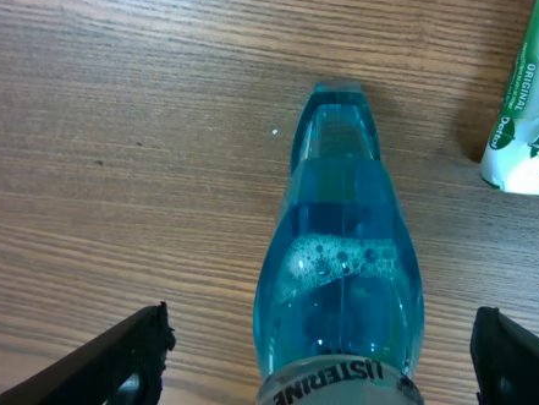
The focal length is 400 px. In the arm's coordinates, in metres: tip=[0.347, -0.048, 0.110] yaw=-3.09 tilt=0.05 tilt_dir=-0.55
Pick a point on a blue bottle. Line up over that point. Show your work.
Blue bottle: at (339, 306)
Spot straight below the gripper: (331, 153)
Offset right in the image: about 0.005 m
Offset up in the image: about 0.020 m (measured in the arm's xy plane; from this camera angle, the point appears below the landing spot)
Image right, in the arm's axes = (cos(yaw), sin(yaw)) = (cos(-3.09), sin(-3.09)) = (-0.999, -0.052)
Image up, in the arm's axes = (-sin(yaw), cos(yaw)) = (0.052, -0.999)
Move = offset right * image right + offset up * image up = 0.005 * (-0.999, -0.052) + 0.020 * (0.052, -0.999) = (-0.004, -0.020) m
New position = tip + move = (0.347, -0.048) + (-0.004, -0.020) = (0.343, -0.068) m
Distance to move = sqrt((-0.004)^2 + (-0.020)^2) = 0.02040 m
Lined up before the move (within 0.02 m)? 0.02040 >= 0.02, so no
